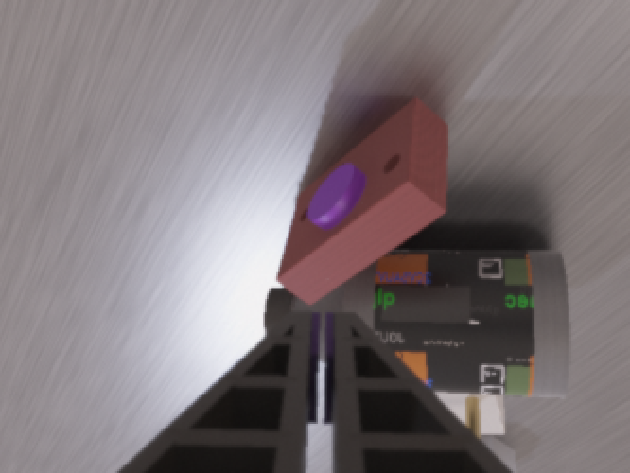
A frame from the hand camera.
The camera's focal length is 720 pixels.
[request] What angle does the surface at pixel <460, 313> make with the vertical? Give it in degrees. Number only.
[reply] 35
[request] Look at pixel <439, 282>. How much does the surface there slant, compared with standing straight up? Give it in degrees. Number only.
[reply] 11
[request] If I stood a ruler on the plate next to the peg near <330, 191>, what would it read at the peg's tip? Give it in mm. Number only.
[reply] 7
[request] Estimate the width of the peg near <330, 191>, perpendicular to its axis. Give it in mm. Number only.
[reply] 30
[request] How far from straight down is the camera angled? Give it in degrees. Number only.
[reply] 44
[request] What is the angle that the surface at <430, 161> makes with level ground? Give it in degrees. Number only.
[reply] 90
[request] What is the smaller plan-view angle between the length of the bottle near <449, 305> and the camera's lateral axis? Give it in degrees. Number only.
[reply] 8
